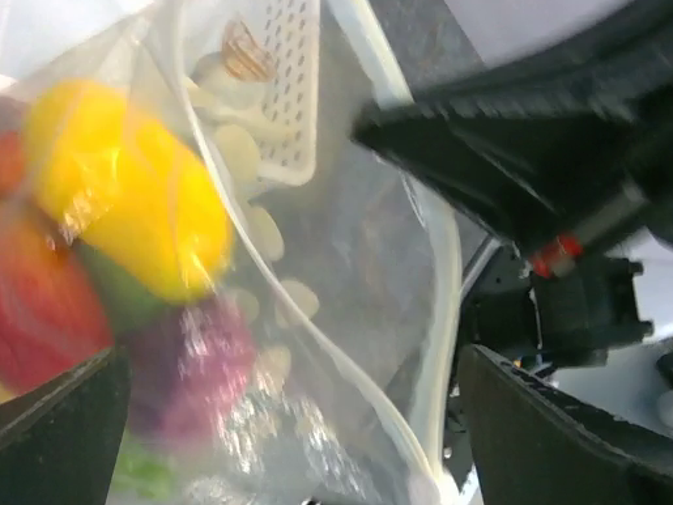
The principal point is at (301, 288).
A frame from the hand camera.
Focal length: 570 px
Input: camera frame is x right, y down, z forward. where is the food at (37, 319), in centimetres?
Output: (-11.1, 1.3, 23.6)
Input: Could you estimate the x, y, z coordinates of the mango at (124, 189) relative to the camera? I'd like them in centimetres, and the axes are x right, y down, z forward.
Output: (-7.0, -3.9, 22.2)
